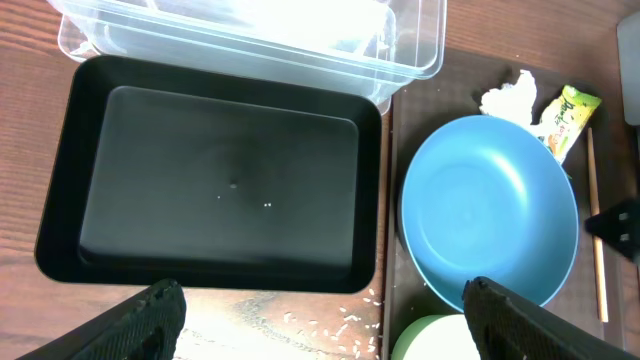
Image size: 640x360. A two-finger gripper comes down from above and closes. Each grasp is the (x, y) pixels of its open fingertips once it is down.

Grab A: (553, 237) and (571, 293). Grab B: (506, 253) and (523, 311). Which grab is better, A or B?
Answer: B

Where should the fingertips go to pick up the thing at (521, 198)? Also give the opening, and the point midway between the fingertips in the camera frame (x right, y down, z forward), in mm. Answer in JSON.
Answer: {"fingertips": [[467, 110], [471, 170]], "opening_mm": 70, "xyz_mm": [164, -45, 361]}

